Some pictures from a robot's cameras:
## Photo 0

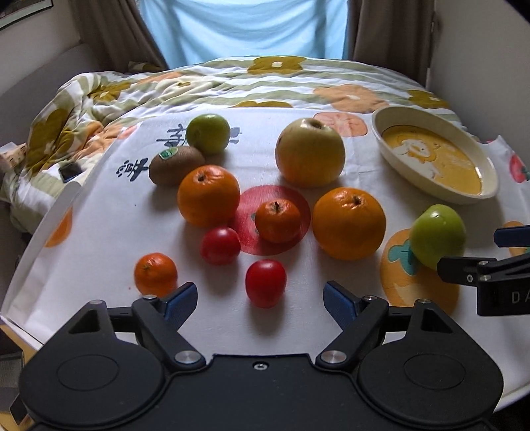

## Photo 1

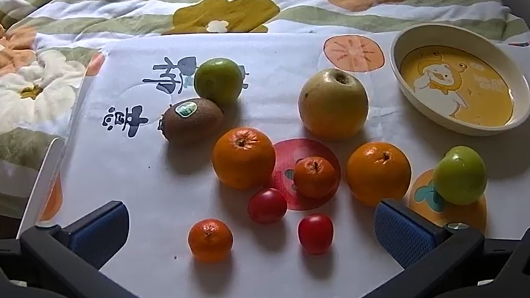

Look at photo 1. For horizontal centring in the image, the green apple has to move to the left.
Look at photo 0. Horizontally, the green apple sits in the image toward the right.
